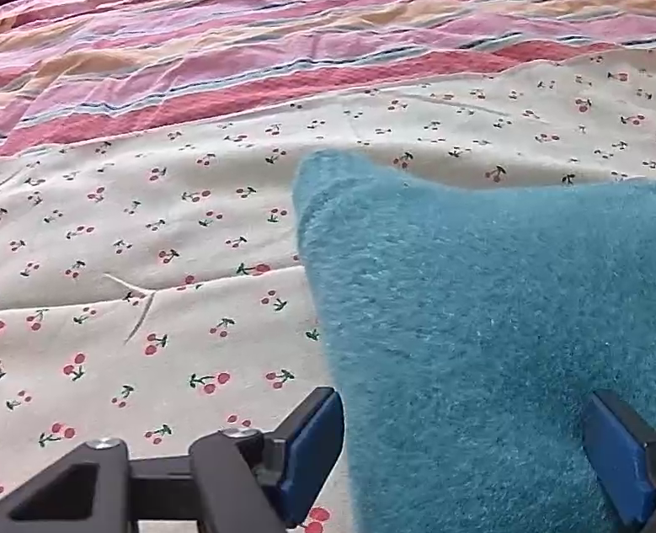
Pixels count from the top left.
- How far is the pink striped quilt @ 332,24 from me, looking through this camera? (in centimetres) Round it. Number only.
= 59
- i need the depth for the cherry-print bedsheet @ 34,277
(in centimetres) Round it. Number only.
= 34
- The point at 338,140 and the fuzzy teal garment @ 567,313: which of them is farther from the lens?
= point at 338,140
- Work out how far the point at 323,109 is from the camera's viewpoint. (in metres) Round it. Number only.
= 0.46
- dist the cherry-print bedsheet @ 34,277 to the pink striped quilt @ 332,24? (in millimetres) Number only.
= 387
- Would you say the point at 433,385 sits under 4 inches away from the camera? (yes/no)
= no
